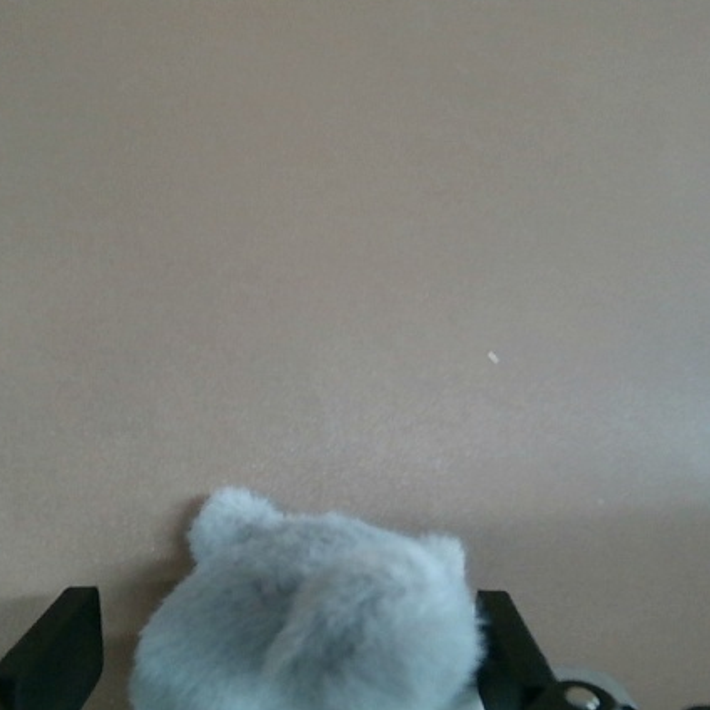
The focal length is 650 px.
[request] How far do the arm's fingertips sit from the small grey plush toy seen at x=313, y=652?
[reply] Roughly 5.1 centimetres
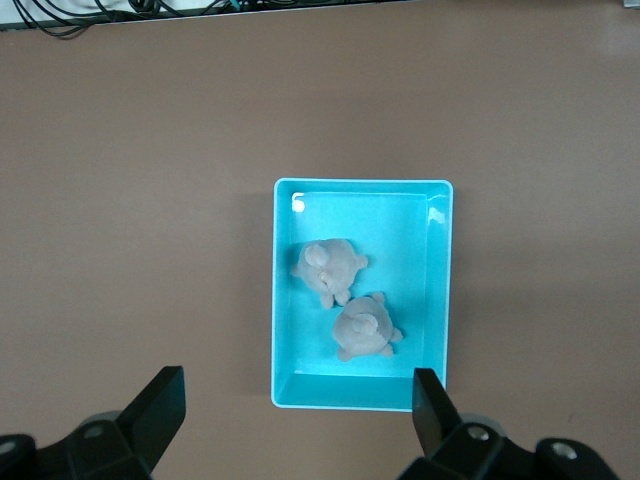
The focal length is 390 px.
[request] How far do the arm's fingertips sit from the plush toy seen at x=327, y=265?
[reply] Roughly 39.4 centimetres
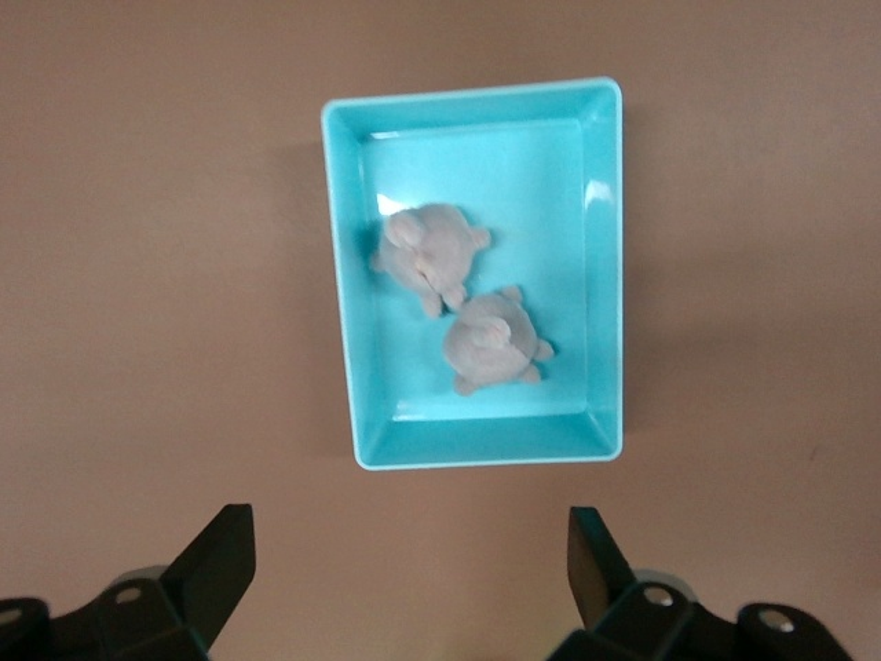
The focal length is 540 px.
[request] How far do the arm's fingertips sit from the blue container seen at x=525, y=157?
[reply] Roughly 44.7 centimetres
